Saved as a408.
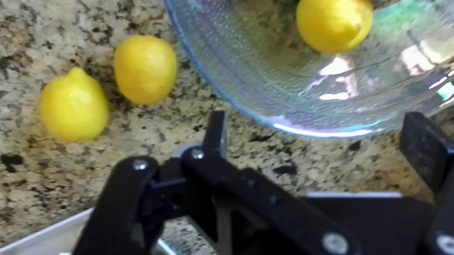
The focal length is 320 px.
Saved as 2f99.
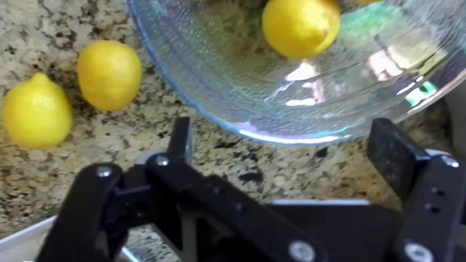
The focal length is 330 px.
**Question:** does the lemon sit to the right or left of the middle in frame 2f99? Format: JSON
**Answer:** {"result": "left"}

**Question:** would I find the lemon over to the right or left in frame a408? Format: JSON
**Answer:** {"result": "left"}

